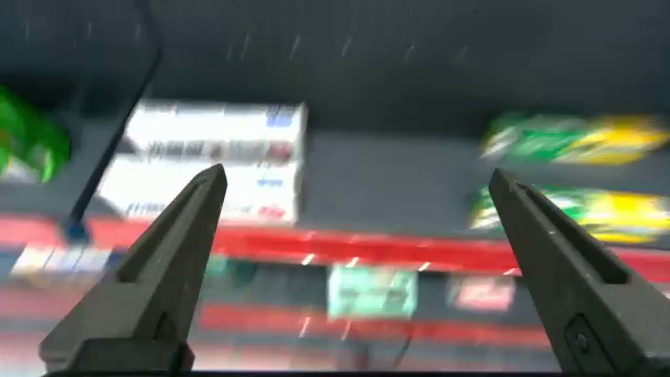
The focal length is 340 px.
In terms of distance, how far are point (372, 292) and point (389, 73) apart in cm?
39.7

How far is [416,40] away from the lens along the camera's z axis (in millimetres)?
448

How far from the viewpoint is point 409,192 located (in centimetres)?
37.6

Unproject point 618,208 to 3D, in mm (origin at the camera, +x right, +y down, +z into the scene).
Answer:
(281, 13, 337)

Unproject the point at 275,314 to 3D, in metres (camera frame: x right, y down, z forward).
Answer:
(-0.116, 0.236, 0.682)

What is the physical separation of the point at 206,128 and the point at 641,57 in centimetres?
57.3

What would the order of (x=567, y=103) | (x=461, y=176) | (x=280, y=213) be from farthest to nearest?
(x=567, y=103) > (x=461, y=176) > (x=280, y=213)

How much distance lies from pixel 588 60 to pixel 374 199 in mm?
377

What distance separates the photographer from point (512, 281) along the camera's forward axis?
0.69 m

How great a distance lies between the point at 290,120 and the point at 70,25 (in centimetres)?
37.6

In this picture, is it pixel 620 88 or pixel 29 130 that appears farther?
pixel 620 88

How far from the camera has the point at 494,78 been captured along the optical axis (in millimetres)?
457

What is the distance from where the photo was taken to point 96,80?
450 millimetres

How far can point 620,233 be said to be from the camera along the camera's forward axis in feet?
1.13

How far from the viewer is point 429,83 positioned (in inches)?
17.78

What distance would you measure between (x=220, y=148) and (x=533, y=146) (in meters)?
0.35

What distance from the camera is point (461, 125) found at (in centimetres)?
42.1

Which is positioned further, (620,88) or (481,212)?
(620,88)

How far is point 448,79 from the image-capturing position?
456 millimetres

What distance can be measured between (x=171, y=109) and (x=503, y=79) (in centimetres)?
41.4

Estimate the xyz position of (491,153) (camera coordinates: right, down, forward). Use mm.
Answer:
(185, -50, 402)

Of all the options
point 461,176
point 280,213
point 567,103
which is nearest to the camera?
point 280,213

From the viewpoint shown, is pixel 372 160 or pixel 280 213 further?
pixel 372 160
